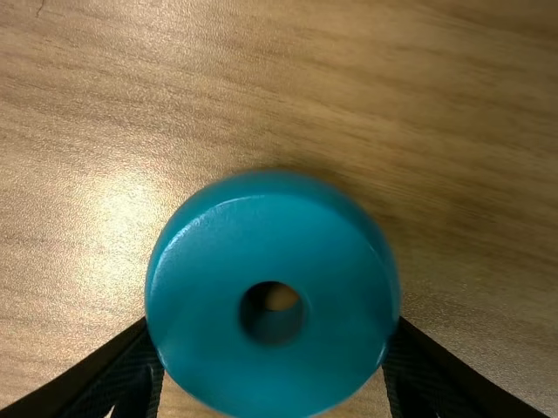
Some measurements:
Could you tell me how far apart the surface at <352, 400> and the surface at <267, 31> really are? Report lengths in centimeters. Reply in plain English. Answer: Straight-line distance, the surface at <352, 400> to the surface at <267, 31>: 10.5 centimeters.
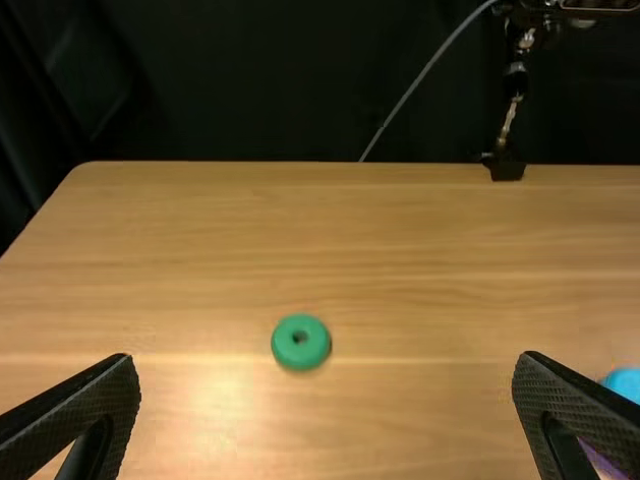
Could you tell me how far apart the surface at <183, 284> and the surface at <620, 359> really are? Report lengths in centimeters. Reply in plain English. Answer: Straight-line distance, the surface at <183, 284> to the surface at <620, 359>: 47.1 centimeters.
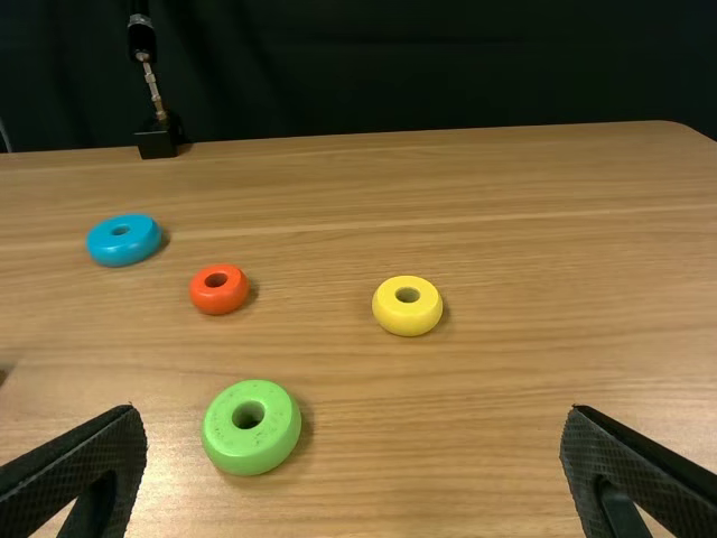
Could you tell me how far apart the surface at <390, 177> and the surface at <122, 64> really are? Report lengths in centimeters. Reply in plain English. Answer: Straight-line distance, the surface at <390, 177> to the surface at <122, 64>: 45.8 centimeters.
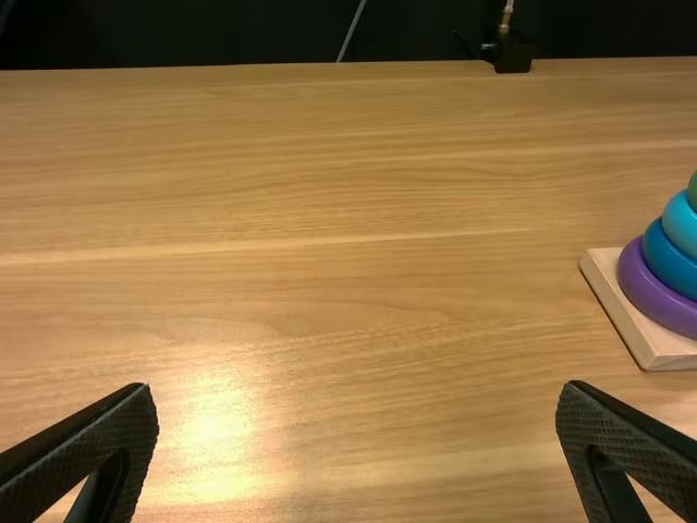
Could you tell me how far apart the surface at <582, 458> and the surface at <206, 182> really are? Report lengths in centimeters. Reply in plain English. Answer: Straight-line distance, the surface at <582, 458> to the surface at <206, 182>: 34.7 centimeters.
